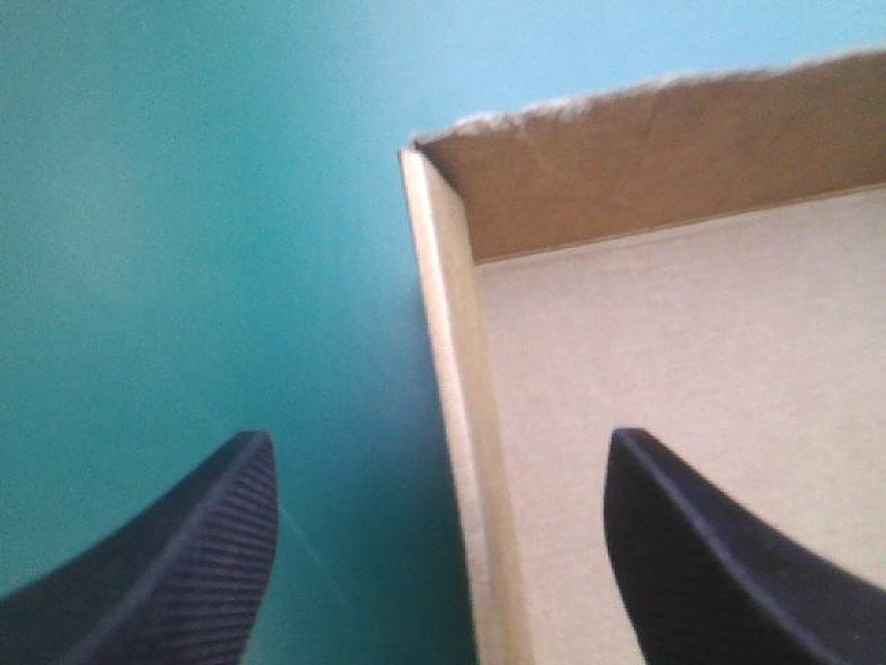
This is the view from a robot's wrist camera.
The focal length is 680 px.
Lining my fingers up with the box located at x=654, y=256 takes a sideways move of 7.4cm right.
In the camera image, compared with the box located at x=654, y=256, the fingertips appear lower.
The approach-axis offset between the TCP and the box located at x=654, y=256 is 12.5cm.
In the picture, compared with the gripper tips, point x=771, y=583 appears lower.
